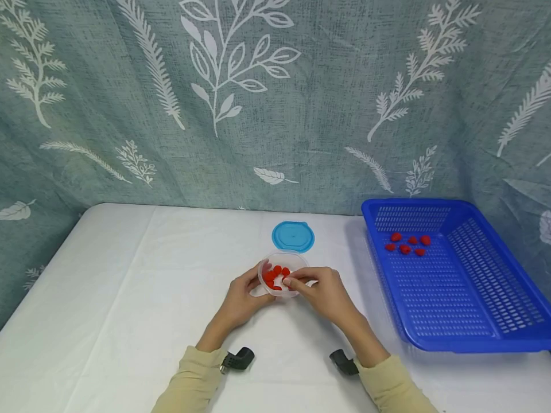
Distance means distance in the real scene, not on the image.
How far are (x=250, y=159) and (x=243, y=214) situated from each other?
0.212m

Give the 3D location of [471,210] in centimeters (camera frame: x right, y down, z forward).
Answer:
(44.0, 0.9, 64.1)

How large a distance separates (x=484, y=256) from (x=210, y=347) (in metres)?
0.579

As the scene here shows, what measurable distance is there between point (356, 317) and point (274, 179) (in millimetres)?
342

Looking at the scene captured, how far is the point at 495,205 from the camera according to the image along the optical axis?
0.625 m

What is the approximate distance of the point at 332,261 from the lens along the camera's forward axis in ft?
2.105

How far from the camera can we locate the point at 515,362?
51.4 centimetres

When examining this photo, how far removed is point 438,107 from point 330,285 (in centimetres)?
39.6

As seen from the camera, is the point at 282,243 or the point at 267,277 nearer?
the point at 267,277

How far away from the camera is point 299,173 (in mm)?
627

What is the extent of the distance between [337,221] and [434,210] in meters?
0.227

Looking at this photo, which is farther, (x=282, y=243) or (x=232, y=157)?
(x=282, y=243)

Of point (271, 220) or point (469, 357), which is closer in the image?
point (469, 357)

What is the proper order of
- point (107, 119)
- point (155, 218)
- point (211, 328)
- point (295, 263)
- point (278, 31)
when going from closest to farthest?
point (278, 31) → point (211, 328) → point (107, 119) → point (295, 263) → point (155, 218)

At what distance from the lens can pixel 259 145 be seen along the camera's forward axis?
0.552m

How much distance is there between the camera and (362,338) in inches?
16.73

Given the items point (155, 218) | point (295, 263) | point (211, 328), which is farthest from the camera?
point (155, 218)

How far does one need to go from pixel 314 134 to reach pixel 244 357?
18.01 inches

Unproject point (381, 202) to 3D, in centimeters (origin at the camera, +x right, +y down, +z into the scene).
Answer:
(24.1, -1.0, 65.0)

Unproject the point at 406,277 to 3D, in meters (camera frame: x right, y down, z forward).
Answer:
(0.284, 0.173, 0.620)

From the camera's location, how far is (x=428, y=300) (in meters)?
0.583

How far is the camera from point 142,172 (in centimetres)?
65.0

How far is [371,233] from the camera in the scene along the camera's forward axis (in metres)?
0.578
